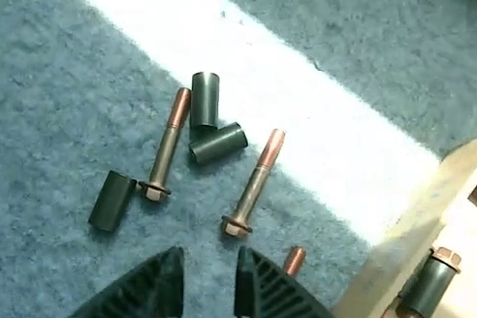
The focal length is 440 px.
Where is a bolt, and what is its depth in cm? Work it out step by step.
Location: (255, 182)
Opposite edges: (232, 235), (266, 141)
Span in pixels = √((266 - 232)² + (235 - 141)²) = 100 px
Physical span ≈ 6.4 cm
Depth = focal length · physical span / span in pixels = 440 · 6.4 / 100 = 28.2 cm
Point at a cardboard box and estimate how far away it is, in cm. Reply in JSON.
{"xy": [400, 228], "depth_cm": 26.9}
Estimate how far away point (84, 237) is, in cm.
26.4
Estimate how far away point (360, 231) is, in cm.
27.9
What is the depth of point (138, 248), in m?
0.266
